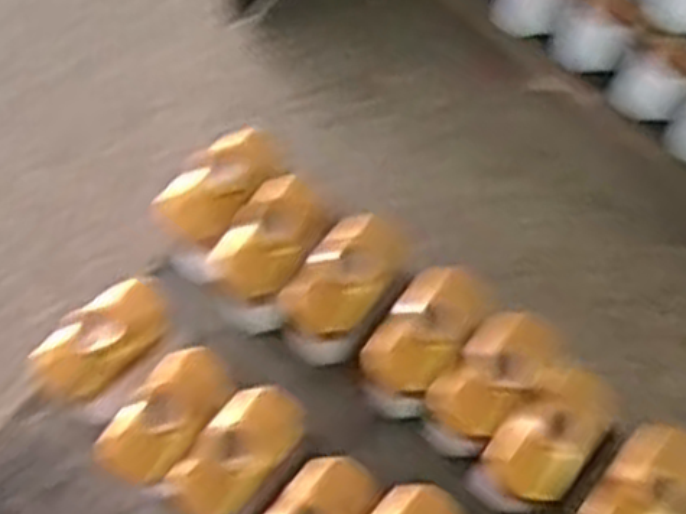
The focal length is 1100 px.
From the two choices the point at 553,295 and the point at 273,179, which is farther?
the point at 553,295

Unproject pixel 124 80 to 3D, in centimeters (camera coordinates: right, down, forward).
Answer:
(-24.4, -19.8, 123.2)

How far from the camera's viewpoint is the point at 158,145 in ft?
3.918

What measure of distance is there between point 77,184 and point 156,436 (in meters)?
0.414

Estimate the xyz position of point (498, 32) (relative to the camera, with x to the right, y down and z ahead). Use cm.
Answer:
(16.6, -23.9, 116.5)

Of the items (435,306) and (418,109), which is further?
(418,109)

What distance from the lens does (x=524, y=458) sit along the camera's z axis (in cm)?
86.8

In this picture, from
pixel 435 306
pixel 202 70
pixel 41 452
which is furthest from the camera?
pixel 202 70

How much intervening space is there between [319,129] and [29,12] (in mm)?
372

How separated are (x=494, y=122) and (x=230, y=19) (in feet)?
1.064

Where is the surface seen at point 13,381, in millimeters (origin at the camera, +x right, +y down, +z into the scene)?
(-325, 123, 1091)

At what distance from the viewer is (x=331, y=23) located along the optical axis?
1.238 m

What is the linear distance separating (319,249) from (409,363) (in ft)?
0.402

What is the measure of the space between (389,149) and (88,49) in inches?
14.28

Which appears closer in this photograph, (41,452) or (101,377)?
(101,377)

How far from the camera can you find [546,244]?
3.763 feet

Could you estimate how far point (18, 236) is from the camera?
45.91 inches

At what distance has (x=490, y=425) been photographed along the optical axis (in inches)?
34.55

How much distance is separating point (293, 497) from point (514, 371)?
0.199m

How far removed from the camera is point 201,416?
871 millimetres

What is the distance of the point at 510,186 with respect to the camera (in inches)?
45.29

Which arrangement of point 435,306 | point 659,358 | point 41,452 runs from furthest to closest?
1. point 659,358
2. point 41,452
3. point 435,306

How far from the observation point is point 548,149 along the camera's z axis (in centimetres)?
113.9
